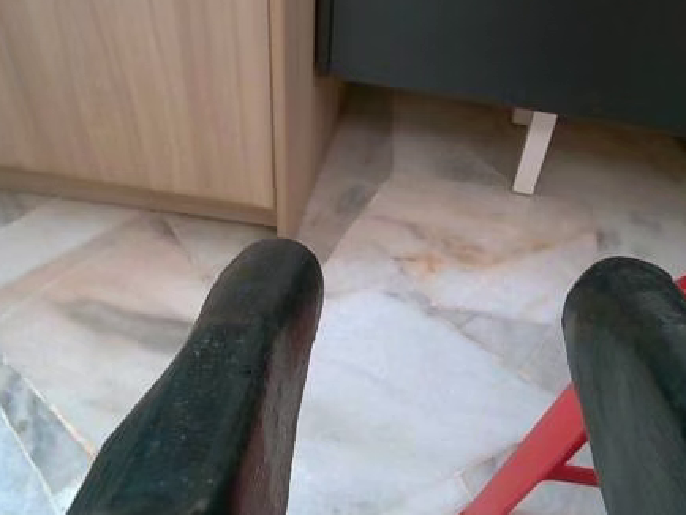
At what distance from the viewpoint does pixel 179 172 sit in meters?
0.916

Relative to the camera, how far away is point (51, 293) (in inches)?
36.02

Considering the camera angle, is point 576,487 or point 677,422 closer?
point 677,422

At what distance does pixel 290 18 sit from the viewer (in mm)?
771

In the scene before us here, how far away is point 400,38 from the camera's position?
89.6 centimetres

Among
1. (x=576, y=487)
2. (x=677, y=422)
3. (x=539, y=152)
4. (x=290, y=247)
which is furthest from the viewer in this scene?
(x=539, y=152)

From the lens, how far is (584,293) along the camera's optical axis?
10.0cm

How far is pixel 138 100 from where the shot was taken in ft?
2.778

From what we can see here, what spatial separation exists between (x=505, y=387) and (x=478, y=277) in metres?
0.206

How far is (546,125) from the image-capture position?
103.7cm

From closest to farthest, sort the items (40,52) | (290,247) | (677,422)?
1. (677,422)
2. (290,247)
3. (40,52)

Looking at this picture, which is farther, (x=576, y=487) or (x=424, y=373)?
(x=424, y=373)

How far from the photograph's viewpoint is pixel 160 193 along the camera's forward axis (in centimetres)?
96.1

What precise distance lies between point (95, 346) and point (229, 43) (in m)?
0.421

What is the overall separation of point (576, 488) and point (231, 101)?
634 millimetres

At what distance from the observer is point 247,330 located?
7.5 centimetres

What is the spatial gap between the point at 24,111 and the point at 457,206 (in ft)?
2.203

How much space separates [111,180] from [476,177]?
0.621m

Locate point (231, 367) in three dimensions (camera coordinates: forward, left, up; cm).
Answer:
(6.8, 1.2, -1.2)

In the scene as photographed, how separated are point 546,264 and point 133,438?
3.335 ft

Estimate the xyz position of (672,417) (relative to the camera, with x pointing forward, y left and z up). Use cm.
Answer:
(6.6, -3.5, -1.7)

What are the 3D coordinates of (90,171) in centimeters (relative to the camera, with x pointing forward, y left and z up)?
(94.4, 35.8, 12.2)

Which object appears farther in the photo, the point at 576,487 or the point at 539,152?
the point at 539,152
